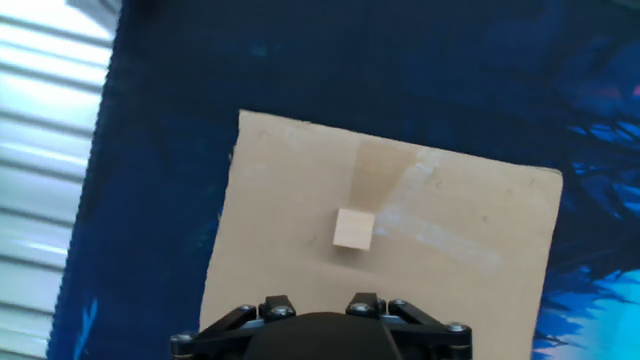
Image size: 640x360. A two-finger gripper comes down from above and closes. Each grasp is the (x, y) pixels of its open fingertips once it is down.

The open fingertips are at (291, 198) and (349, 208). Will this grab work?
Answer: No

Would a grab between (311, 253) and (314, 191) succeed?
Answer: No

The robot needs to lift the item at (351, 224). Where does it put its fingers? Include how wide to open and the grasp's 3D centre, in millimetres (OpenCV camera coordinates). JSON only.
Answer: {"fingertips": [[321, 222], [380, 231]], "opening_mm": 52, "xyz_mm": [24, 36, 393]}

